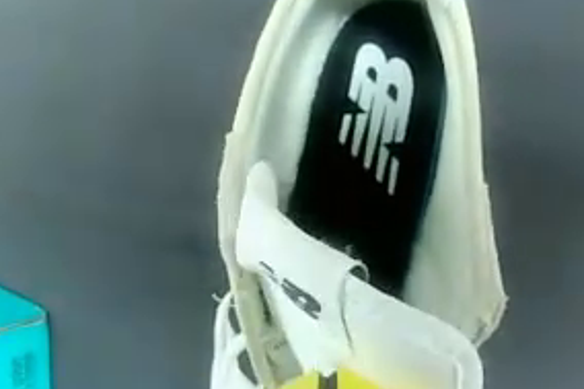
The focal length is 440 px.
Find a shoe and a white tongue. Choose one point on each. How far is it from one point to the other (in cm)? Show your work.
Shoe: at (358, 103), depth ≈ 17.6 cm
White tongue: at (340, 324), depth ≈ 11.8 cm
Difference in the image plane ≈ 7.6 cm
Depth difference = 17.6 − 11.8 = 5.8 cm
Straight-line distance = √(difference in the image plane² + depth difference²) = √(7.6² + 5.8²) = 9.6 cm
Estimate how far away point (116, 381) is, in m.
0.230
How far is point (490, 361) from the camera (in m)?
0.206
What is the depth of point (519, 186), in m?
0.206
